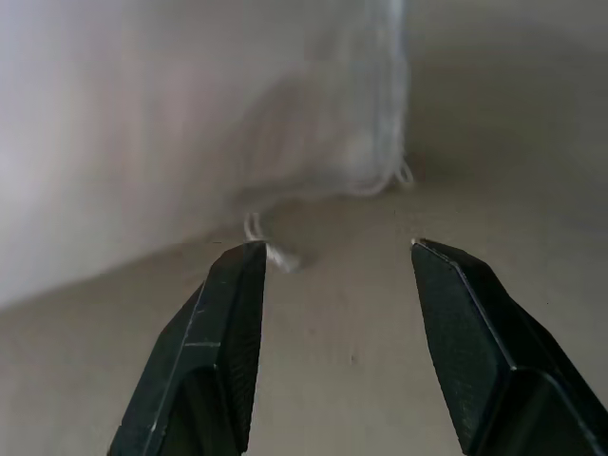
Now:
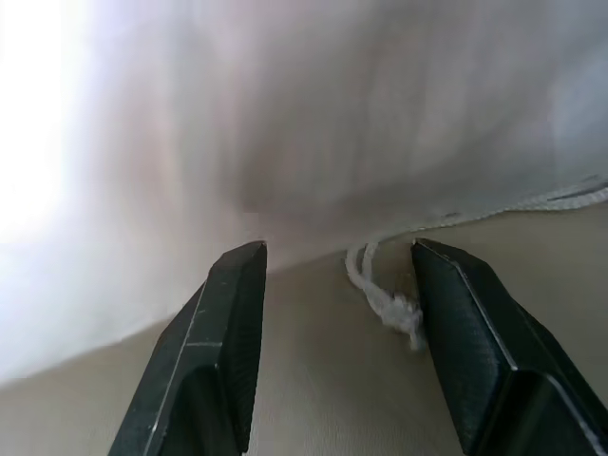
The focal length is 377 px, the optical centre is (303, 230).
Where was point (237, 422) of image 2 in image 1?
on the gripper
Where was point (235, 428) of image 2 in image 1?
on the gripper
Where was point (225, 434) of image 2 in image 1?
on the gripper
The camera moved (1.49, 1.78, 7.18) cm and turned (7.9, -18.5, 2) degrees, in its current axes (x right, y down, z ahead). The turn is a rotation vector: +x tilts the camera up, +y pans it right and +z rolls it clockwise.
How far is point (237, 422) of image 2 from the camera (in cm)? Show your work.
Same point in image 1: it moves with the camera, so can't triangulate
Estimated depth ≈ 6.8 cm
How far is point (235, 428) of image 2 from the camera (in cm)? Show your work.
Same point in image 1: it moves with the camera, so can't triangulate
Estimated depth ≈ 6.7 cm
